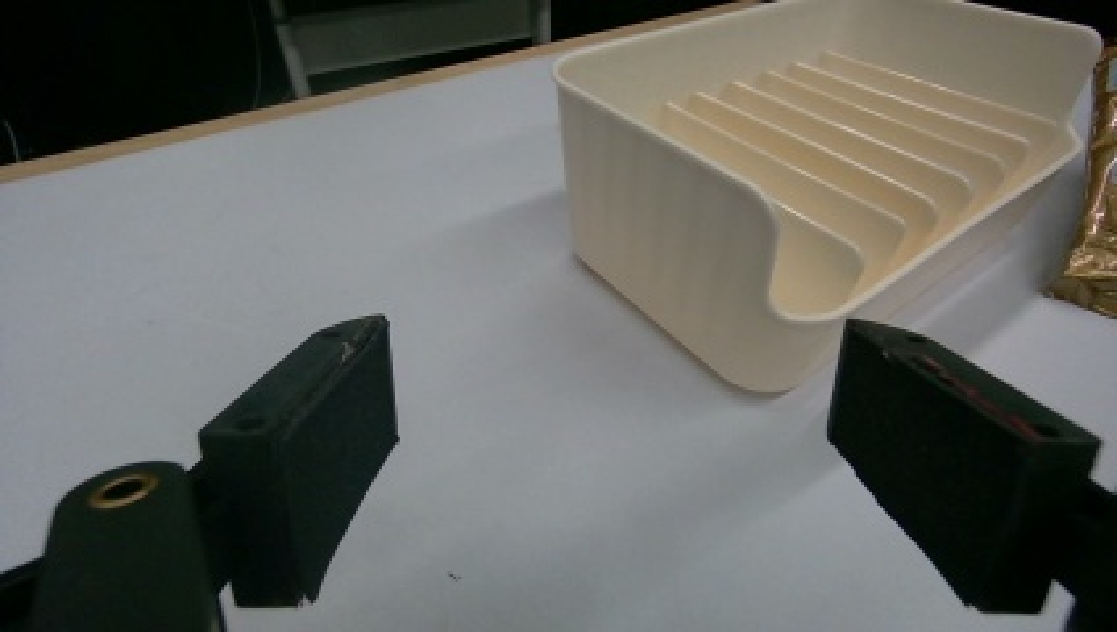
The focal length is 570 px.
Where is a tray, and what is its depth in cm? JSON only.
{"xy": [738, 222], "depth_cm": 17.2}
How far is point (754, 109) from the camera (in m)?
0.28
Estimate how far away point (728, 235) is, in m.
0.18
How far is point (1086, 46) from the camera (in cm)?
25.2
